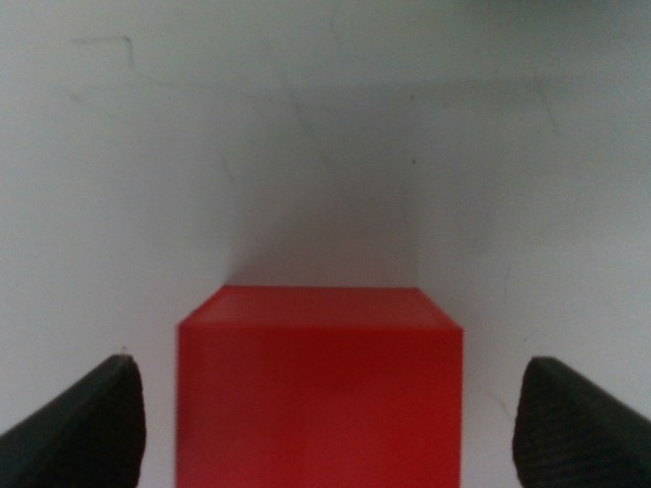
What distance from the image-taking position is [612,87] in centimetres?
15.4

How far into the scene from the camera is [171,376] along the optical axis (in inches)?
6.01

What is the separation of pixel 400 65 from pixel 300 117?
27 mm

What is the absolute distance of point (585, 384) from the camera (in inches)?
4.22

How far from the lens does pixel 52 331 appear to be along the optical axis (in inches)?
6.00

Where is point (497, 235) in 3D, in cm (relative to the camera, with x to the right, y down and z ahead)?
(4.2, -0.2, 15.3)

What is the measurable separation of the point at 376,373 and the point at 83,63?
107 mm

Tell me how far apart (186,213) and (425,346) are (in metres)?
0.07

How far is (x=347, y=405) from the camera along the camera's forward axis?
108 mm

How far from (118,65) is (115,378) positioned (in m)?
0.09

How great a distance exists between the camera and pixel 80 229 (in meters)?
0.15

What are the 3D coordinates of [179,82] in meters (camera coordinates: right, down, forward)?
(-0.037, -0.041, 0.152)

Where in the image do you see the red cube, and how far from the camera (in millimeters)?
(319, 400), 107 millimeters

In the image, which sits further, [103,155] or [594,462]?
[103,155]

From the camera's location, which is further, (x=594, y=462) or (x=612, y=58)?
(x=612, y=58)

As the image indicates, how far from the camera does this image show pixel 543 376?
0.11 meters

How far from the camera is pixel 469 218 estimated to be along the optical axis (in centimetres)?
15.3
